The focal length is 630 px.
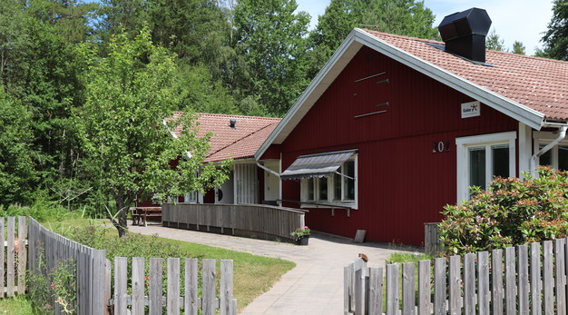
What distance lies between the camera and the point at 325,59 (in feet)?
167

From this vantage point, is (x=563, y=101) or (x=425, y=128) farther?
(x=425, y=128)

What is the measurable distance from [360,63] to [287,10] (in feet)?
130

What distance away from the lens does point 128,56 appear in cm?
1484

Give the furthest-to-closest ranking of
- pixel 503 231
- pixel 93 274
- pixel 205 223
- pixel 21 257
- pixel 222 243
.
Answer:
1. pixel 205 223
2. pixel 222 243
3. pixel 21 257
4. pixel 503 231
5. pixel 93 274

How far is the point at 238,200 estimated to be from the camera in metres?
24.4

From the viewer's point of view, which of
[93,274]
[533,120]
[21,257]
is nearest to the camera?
[93,274]

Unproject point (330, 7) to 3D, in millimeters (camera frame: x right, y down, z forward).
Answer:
(4066, -13027, 54625)

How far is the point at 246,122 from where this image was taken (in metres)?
30.3

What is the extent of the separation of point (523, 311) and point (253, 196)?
1819 cm

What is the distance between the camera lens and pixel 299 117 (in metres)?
20.3

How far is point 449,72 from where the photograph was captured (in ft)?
44.6

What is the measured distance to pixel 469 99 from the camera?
13727 millimetres

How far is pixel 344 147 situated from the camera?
18328 mm

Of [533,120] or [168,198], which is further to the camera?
[168,198]

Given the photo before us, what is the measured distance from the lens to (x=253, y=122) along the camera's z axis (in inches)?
1203

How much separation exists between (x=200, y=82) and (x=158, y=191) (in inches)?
1242

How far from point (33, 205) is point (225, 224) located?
12.7 meters

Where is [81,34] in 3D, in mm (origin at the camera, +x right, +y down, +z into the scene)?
(-13578, -8201, 42031)

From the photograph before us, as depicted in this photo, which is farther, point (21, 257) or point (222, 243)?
point (222, 243)

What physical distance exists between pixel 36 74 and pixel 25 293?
30078 mm

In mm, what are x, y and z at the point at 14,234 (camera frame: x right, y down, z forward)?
(-4363, 1251, 10180)

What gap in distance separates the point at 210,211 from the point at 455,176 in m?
9.70
